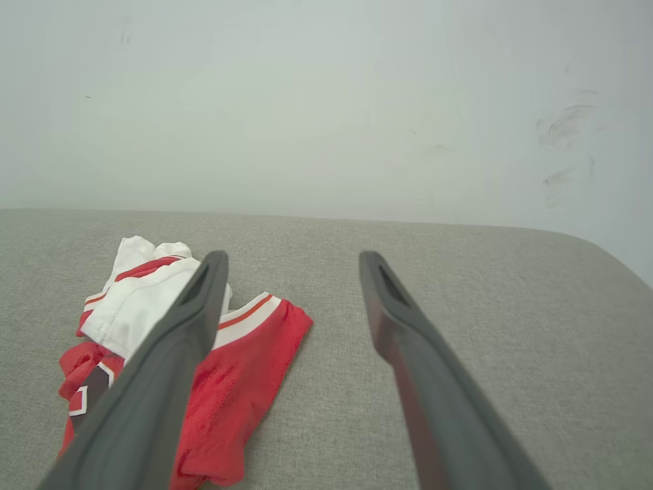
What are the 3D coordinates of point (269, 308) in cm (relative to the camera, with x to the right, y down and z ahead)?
(-4.7, 5.1, 26.4)

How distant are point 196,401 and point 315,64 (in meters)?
0.525

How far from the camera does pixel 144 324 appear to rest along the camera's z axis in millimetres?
194

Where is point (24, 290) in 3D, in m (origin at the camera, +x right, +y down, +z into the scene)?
(-0.323, 0.049, 0.316)

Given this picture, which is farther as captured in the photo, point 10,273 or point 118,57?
point 118,57

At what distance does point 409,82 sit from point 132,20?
1.537 feet

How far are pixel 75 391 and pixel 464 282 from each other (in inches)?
13.92

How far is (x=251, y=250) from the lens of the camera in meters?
0.401

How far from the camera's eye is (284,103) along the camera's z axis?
0.567 meters

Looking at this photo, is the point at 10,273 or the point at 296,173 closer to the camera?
the point at 10,273

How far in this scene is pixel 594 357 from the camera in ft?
0.967

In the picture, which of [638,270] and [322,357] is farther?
[638,270]

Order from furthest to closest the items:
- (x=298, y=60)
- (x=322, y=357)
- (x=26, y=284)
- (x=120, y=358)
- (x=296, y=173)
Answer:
(x=296, y=173) → (x=298, y=60) → (x=26, y=284) → (x=322, y=357) → (x=120, y=358)

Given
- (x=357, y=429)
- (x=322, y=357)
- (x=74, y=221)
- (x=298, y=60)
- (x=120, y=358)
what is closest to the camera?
(x=120, y=358)

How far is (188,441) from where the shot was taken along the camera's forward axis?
6.64 inches

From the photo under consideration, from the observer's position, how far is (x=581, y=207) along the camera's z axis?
0.640 m

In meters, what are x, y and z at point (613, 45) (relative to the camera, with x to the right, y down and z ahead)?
(0.427, -0.296, 0.512)

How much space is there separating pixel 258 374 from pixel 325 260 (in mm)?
183

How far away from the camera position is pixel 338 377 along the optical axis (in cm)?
25.7

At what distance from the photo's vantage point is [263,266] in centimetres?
37.0

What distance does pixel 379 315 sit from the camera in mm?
87

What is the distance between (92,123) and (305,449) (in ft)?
2.266

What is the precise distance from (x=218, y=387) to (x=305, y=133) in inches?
19.31
